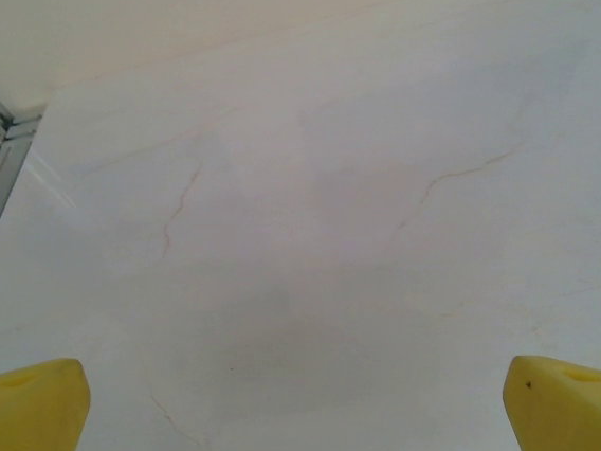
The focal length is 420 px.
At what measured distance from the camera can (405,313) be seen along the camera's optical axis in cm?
27.0

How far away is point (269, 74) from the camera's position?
459 mm

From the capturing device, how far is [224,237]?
13.14 inches

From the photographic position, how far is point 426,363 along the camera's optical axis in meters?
0.250

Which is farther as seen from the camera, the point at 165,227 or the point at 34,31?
the point at 34,31

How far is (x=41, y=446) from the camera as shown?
7.9 cm

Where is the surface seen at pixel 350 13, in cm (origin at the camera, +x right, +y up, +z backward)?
(6.1, 25.8, -50.4)

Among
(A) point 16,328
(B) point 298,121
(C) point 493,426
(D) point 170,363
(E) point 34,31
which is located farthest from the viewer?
(E) point 34,31

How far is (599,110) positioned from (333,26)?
0.290m

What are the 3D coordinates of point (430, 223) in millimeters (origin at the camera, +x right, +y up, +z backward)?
(94, 1, -307)

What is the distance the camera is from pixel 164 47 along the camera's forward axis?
20.08 inches

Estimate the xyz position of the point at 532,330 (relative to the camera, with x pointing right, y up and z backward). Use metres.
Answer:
(0.138, -0.063, -0.250)

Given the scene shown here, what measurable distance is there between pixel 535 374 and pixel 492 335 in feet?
0.607

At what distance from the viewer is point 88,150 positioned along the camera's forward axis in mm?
439

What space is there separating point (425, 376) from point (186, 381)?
0.150m

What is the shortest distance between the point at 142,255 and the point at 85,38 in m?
0.320

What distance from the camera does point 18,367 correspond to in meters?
0.297

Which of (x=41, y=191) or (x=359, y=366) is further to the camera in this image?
(x=41, y=191)

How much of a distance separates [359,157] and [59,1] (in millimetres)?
385

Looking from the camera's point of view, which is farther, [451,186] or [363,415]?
[451,186]

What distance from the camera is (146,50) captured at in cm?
51.1

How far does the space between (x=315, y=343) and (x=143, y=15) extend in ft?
1.410

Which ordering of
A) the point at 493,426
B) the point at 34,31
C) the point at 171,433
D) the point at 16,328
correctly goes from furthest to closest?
the point at 34,31 → the point at 16,328 → the point at 171,433 → the point at 493,426
